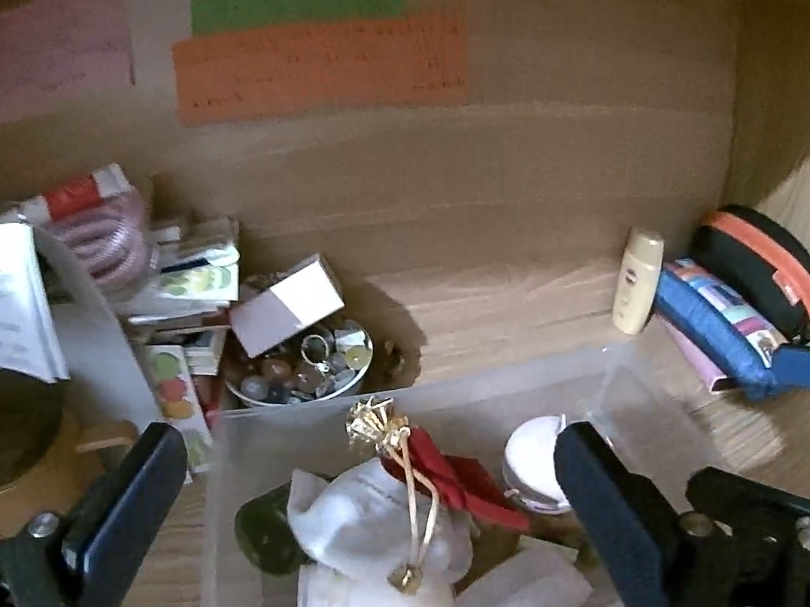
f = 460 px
From the camera's view, can you rule out the blue patchwork pouch being to the right of the pink coil?
Options: yes | no
no
If the blue patchwork pouch stays put and the pink coil is nudged so they touch, which way is the pink coil nudged, left or right, as the camera sees it?
Options: right | left
right
